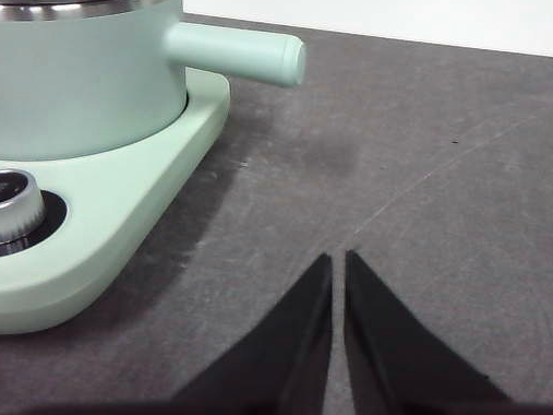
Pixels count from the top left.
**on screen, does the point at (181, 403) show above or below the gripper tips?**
In the frame, the point at (181, 403) is below the gripper tips.

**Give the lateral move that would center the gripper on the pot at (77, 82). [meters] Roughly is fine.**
Should be 0.14 m to the left.

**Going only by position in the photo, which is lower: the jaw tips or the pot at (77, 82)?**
The jaw tips are lower in the photo.

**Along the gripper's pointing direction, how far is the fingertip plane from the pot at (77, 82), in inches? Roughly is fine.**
6 in ahead.

